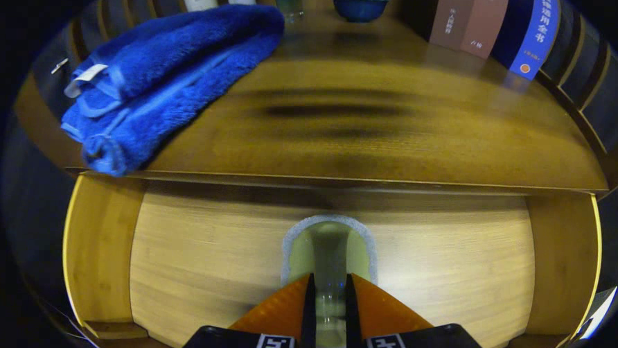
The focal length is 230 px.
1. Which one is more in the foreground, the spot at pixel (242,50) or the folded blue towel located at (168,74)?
the folded blue towel located at (168,74)
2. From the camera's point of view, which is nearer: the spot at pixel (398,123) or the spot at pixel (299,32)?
the spot at pixel (398,123)
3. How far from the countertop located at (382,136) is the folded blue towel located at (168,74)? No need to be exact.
130 millimetres
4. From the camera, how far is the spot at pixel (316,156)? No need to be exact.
101 millimetres
